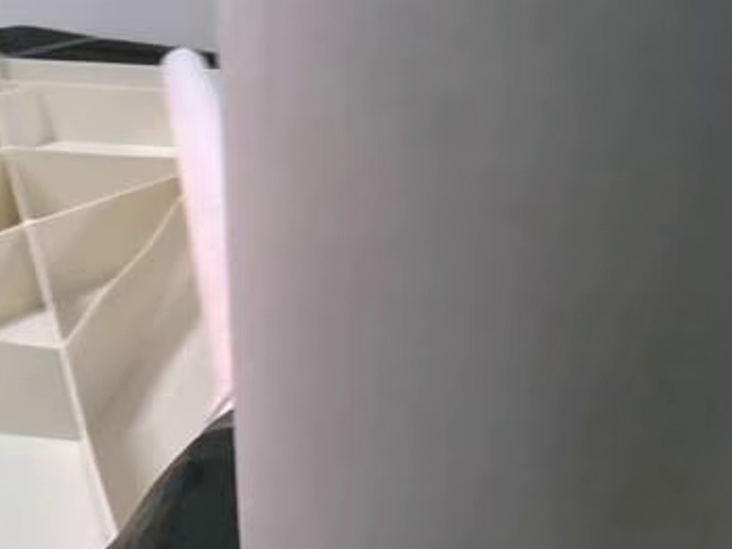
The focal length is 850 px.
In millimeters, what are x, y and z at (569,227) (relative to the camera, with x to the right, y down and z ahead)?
(10, -2, 42)

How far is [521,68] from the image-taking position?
0.040m

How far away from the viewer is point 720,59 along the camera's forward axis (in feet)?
0.128

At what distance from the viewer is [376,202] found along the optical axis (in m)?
0.045

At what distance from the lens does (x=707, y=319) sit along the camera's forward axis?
0.140ft

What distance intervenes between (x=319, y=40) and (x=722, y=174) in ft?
0.069

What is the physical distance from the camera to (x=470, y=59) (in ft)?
0.134

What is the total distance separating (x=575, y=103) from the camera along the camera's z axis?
4.0cm

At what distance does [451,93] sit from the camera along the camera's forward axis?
0.042m

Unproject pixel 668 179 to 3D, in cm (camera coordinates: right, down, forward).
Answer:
(1.4, -0.5, 4.1)

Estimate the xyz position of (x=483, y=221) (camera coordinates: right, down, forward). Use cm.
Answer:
(0.6, -0.3, 4.3)

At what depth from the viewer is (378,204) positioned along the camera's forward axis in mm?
45

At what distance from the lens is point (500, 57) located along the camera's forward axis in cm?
4.0
